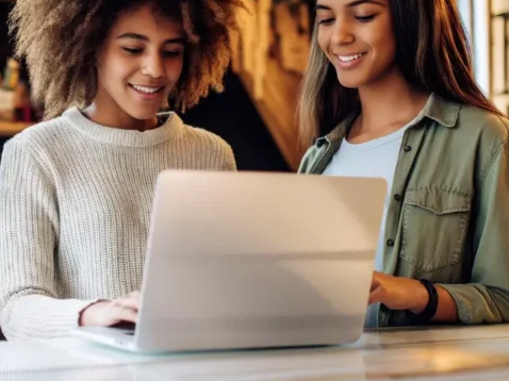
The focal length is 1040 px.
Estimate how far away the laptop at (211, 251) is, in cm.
112.9
